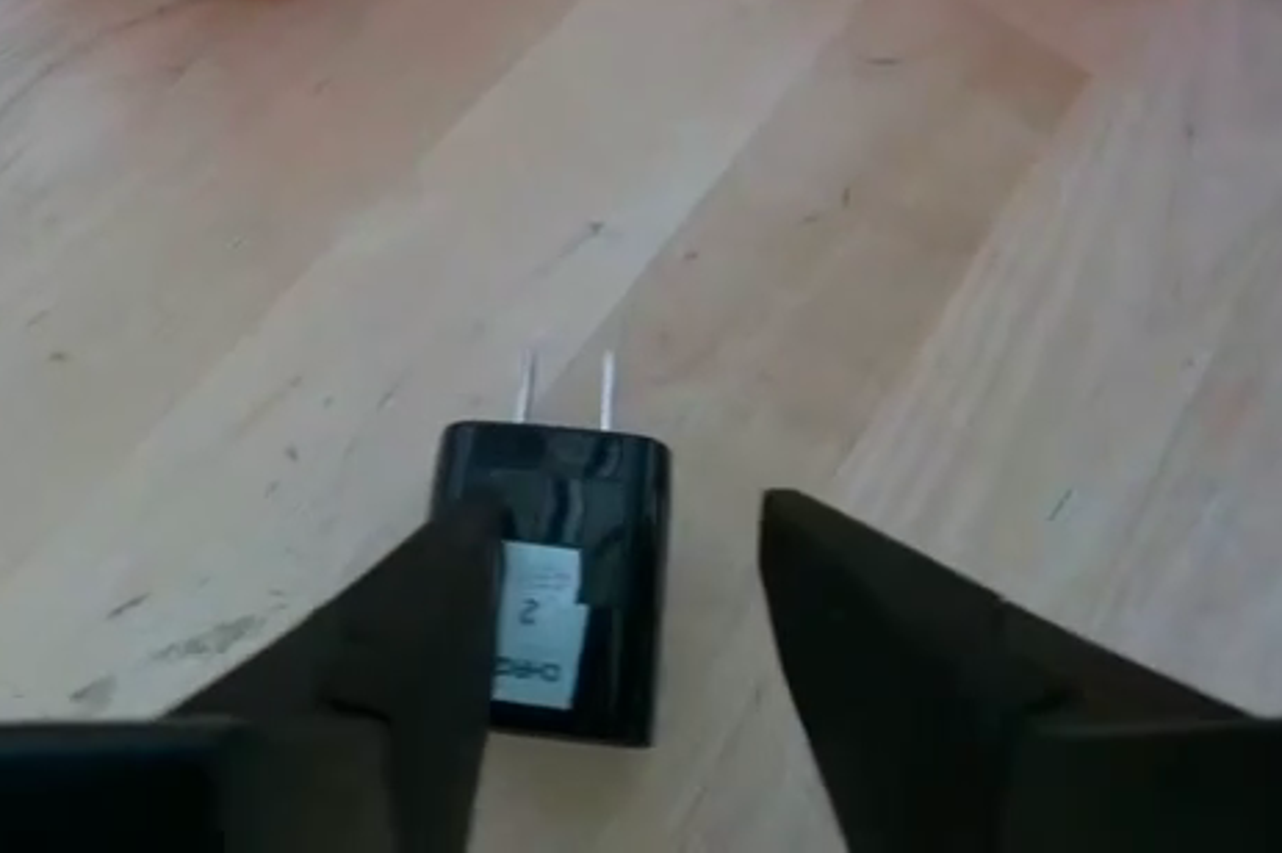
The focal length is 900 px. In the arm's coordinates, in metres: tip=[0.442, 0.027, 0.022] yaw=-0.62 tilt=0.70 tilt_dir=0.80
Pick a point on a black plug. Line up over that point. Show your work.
Black plug: pixel (549, 582)
Spot straight below the gripper: (624, 520)
Offset right in the picture ≈ -0.009 m
Offset up in the picture ≈ -0.008 m
Picture right, in the arm's axes = (cos(yaw), sin(yaw)) = (cos(-0.62), sin(-0.62)) = (0.814, -0.581)
Picture up, in the arm's axes = (-sin(yaw), cos(yaw)) = (0.581, 0.814)
Move = offset right × picture right + offset up × picture up = -0.009 × (0.814, -0.581) + (-0.008) × (0.581, 0.814) = (-0.012, -0.001) m
Goal = tip + move = (0.442, 0.027) + (-0.012, -0.001) = (0.430, 0.026) m
Distance to move = √((-0.012)² + (-0.001)²) = 0.012 m
Already lined up (within 0.02 m)? 0.012 < 0.02, so yes
